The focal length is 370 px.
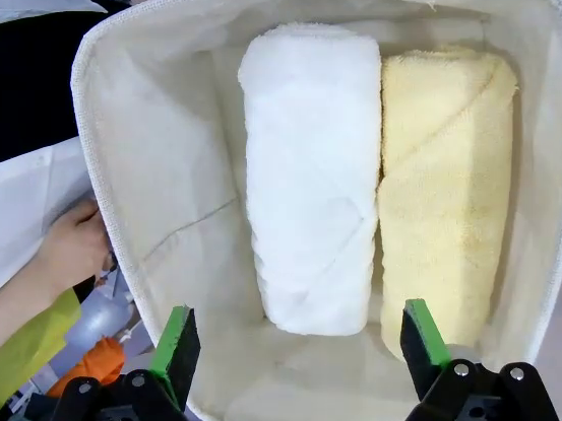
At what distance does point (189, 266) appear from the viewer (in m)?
0.246

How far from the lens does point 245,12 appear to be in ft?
0.529

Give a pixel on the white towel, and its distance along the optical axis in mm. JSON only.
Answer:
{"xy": [312, 174], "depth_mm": 206}

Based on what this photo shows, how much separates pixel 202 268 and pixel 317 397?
13.3cm

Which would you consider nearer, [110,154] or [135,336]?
[110,154]

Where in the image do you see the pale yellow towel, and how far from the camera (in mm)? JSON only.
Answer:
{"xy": [444, 195], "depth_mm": 189}

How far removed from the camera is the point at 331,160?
0.656 feet

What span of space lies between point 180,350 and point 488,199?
174 millimetres

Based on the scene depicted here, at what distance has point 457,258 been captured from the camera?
0.201 m

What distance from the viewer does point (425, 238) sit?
20.4 cm

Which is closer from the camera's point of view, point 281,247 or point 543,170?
point 543,170

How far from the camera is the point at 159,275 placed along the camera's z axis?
213mm

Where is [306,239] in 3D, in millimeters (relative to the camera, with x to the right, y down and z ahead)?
(16, 18, 227)

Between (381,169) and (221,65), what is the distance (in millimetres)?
140

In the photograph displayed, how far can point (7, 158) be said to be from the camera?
29.8 centimetres

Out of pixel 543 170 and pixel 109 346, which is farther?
pixel 109 346

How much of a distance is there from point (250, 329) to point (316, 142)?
0.206 m

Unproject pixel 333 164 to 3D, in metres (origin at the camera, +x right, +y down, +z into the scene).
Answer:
(0.029, -0.025, 0.201)

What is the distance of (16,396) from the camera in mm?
1125
